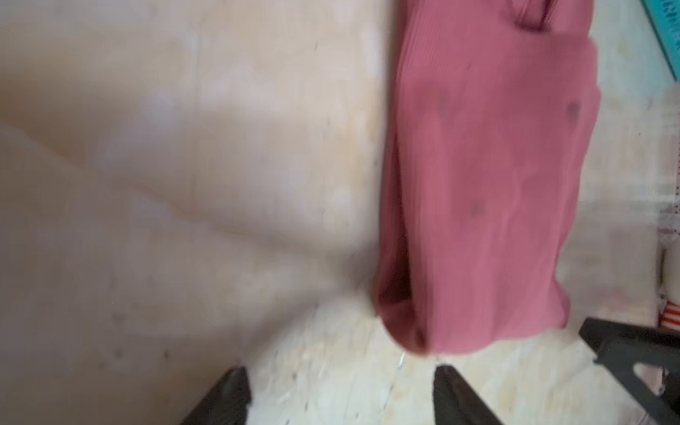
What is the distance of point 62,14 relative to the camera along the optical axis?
0.069 metres

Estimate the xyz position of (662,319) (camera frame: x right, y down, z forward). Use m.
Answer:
(0.493, 0.152, 0.482)

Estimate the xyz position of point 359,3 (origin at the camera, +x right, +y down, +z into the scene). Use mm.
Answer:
(7, -73, 115)

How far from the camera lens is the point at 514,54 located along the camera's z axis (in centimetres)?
14.4

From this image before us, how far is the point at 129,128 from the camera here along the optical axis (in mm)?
78

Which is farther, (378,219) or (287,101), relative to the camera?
(378,219)

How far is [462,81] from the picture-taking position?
13.2cm

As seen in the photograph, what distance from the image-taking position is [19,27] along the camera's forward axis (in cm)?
6.5

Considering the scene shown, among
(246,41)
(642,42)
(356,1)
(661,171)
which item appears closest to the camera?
(246,41)

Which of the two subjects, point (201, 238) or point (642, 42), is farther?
point (642, 42)

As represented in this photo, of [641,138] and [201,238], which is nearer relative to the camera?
[201,238]

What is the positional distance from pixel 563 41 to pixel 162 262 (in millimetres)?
190

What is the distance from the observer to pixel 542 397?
9.33 inches

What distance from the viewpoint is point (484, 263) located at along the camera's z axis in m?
0.130

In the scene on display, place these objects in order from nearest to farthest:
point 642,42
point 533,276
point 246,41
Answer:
point 246,41, point 533,276, point 642,42

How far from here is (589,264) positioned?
285 millimetres

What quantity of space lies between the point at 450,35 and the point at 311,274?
106 millimetres

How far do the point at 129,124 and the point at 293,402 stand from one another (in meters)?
0.097

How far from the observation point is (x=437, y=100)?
125mm

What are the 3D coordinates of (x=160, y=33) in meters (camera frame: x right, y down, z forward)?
(-0.047, -0.044, 0.080)

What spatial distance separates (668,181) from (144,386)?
0.682 metres

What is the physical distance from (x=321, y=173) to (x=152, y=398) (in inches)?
3.13
